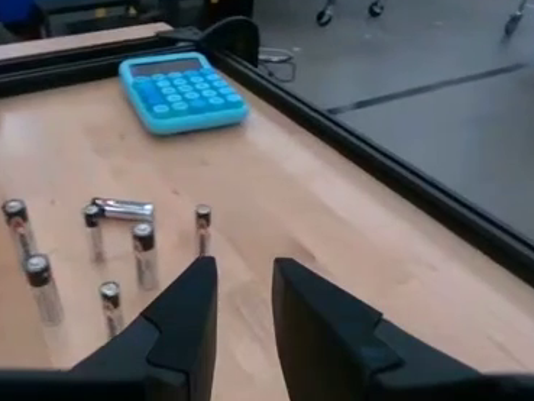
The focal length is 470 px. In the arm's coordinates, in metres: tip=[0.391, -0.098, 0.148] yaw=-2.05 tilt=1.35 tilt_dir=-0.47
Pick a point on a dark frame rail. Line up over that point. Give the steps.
Dark frame rail: at (417, 190)
Where the gripper would land: below the picture
Offset right in the picture ≈ 0.155 m
Offset up in the picture ≈ 0.228 m
Picture right, in the arm's axes = (cos(yaw), sin(yaw)) = (cos(-2.05), sin(-2.05)) = (-0.461, -0.887)
Picture up, in the arm's axes = (-sin(yaw), cos(yaw)) = (0.887, -0.461)
Move = offset right × picture right + offset up × picture up = 0.155 × (-0.461, -0.887) + 0.228 × (0.887, -0.461) = (0.131, -0.243) m
New position = tip + move = (0.391, -0.098) + (0.131, -0.243) = (0.522, -0.341) m
Length of the move = √(0.131² + (-0.243)²) = 0.276 m
Lined up already (within 0.02 m)? 0.276 ≥ 0.02, so no
